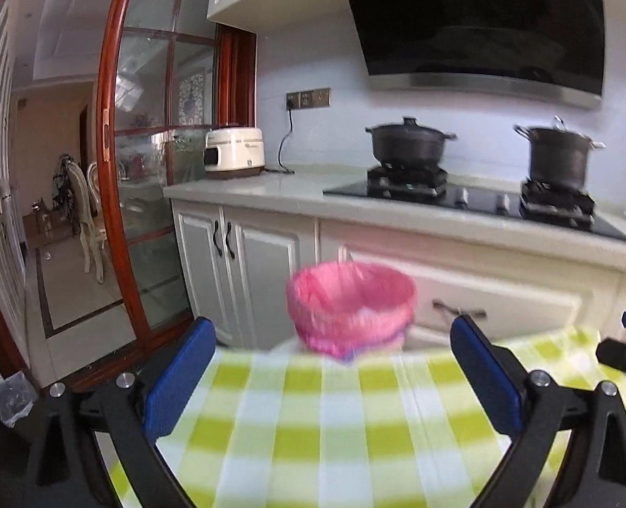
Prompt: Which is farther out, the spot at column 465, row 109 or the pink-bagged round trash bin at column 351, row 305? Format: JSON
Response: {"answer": "spot at column 465, row 109"}

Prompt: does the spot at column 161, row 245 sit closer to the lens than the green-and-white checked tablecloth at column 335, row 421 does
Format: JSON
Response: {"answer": false}

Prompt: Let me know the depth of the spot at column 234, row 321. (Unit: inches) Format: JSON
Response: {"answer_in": 43.8}

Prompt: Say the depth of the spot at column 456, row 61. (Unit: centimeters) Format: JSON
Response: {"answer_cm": 71.7}

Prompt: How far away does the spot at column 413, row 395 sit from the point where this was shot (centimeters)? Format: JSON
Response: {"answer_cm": 35.9}

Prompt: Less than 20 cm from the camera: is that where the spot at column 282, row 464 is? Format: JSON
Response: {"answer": false}

